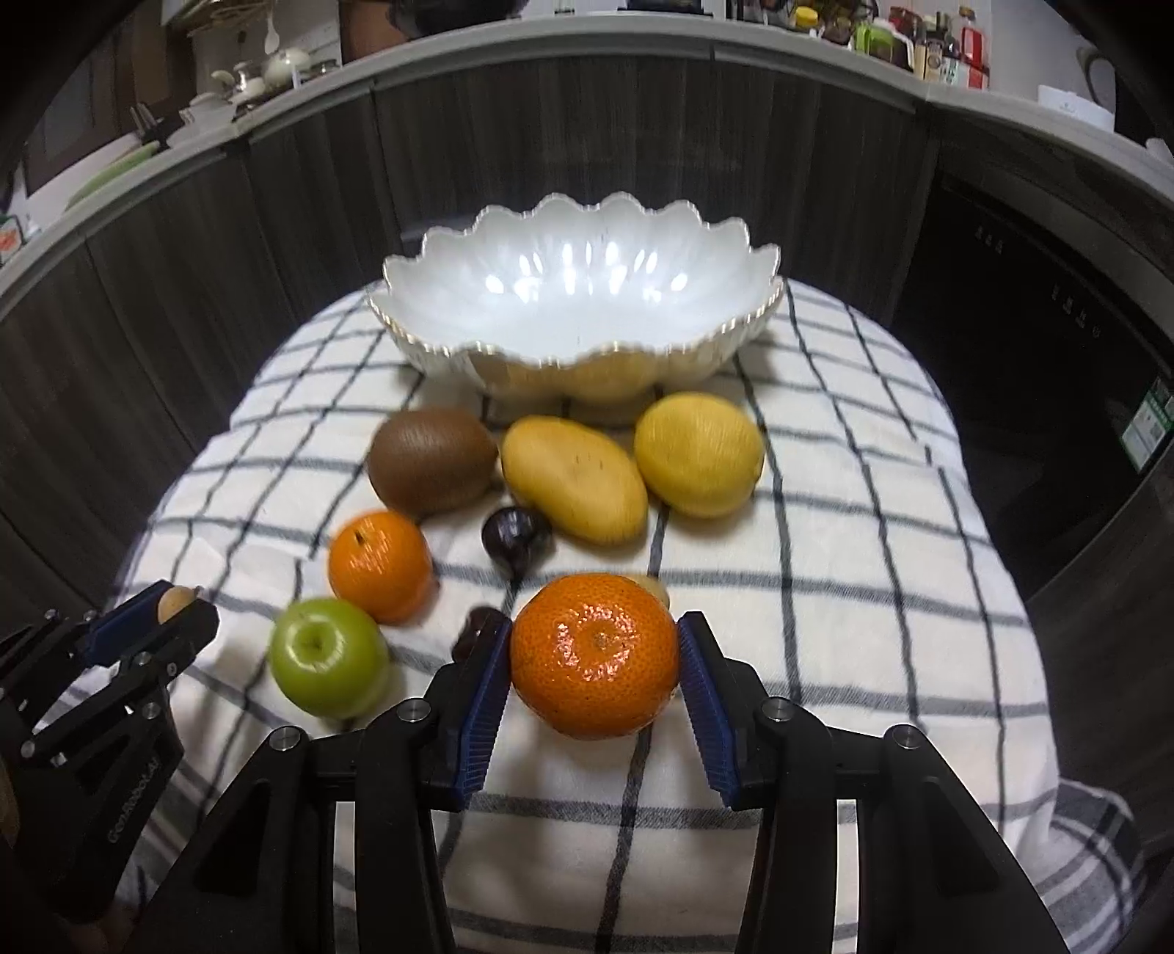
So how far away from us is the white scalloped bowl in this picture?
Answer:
Approximately 0.345m.
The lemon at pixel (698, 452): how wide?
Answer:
Approximately 0.060m.
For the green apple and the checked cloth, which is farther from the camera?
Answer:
The checked cloth.
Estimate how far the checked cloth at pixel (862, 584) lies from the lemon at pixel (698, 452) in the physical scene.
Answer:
Approximately 0.104m.
